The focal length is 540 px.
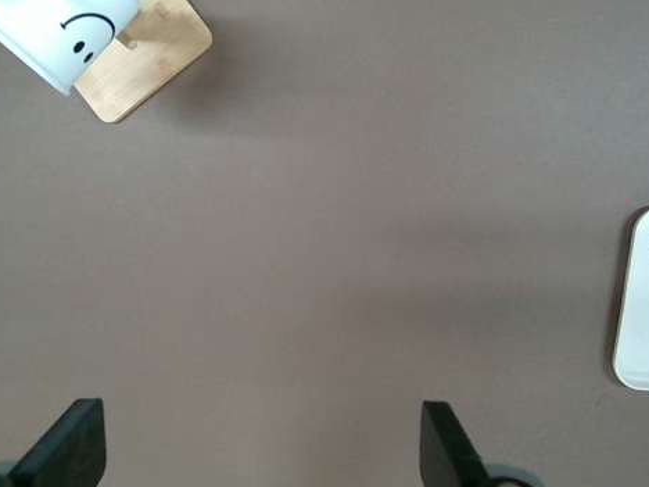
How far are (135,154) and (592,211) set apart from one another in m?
0.538

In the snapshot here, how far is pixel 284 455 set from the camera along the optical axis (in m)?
0.678

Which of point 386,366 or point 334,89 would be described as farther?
point 386,366

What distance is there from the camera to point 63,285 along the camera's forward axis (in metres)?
0.639

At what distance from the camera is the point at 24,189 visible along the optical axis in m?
0.620

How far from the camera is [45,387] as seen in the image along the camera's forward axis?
0.659 meters

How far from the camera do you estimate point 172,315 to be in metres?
0.648

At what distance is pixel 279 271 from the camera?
0.641m

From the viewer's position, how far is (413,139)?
620 millimetres

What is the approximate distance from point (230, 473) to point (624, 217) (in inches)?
22.40

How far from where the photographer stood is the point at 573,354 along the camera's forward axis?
66.3cm

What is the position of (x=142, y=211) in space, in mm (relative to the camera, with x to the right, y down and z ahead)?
(-217, -38, 627)

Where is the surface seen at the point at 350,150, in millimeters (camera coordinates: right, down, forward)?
(29, -108, 621)

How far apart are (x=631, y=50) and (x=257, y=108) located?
426mm

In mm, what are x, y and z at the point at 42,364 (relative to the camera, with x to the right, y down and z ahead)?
(-352, 151, 654)

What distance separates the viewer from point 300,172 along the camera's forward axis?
2.046 feet

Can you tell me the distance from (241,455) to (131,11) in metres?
0.533

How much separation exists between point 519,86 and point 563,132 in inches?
2.90

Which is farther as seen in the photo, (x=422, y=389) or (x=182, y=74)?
(x=422, y=389)

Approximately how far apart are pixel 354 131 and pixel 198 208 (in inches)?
7.99
